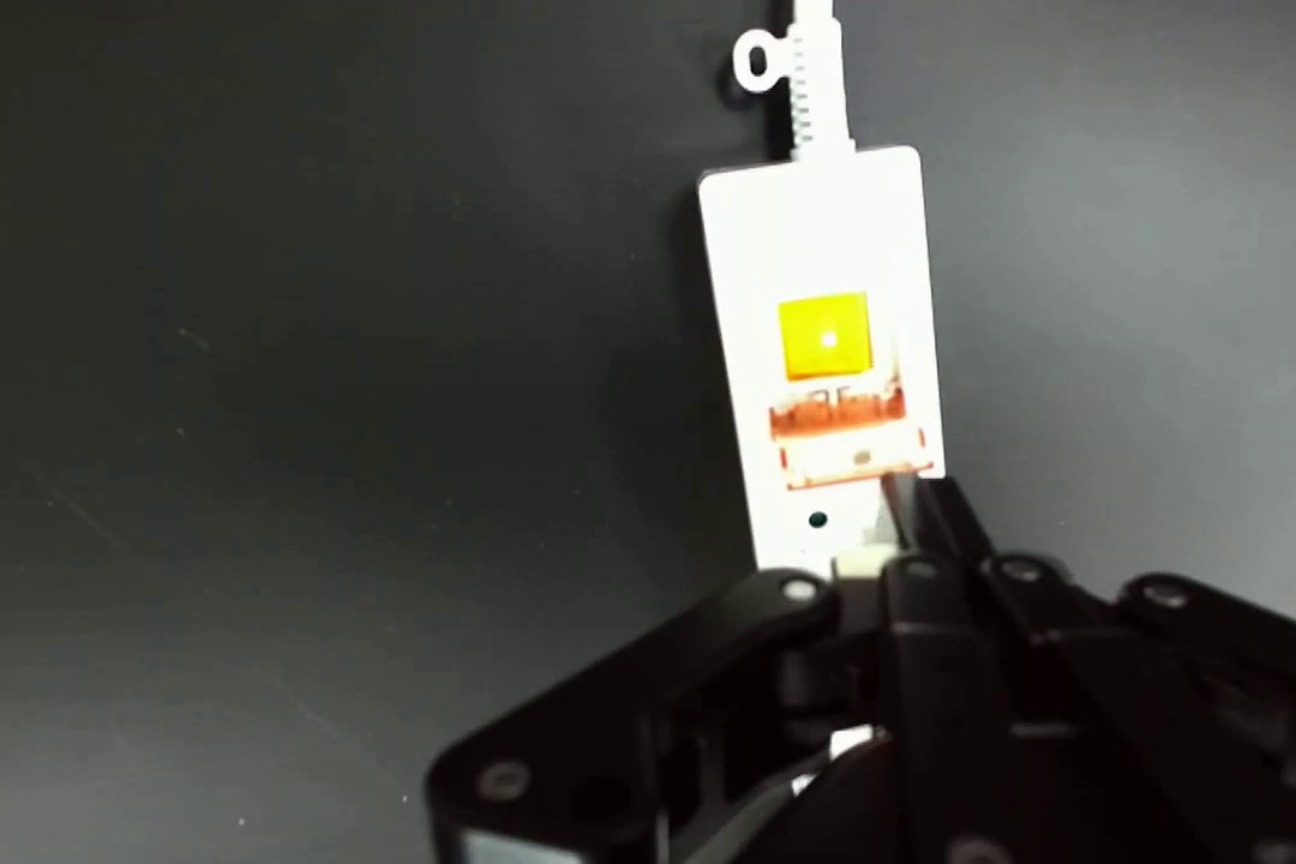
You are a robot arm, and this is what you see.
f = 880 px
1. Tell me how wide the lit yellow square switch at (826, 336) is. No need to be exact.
approx. 2 cm
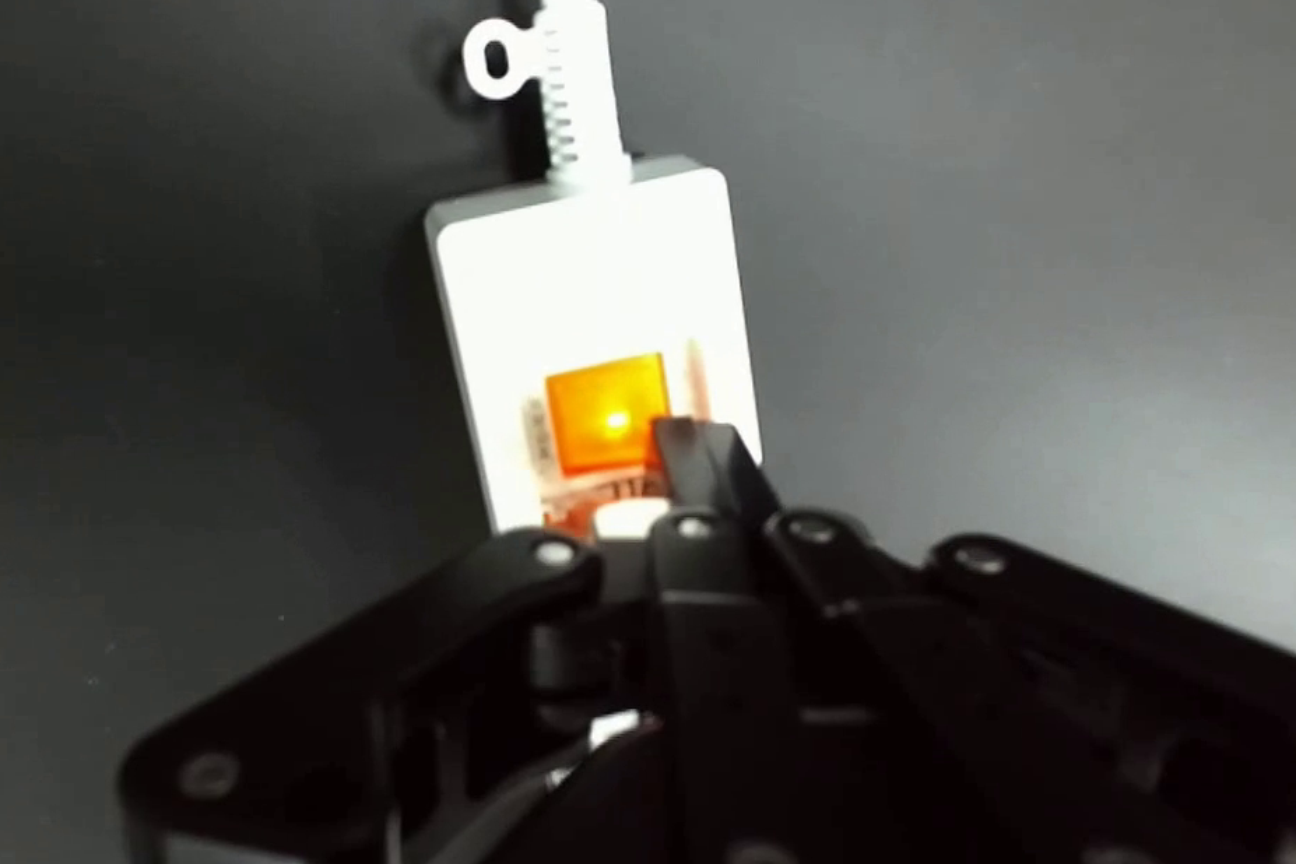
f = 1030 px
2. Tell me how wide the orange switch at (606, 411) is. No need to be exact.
approx. 2 cm
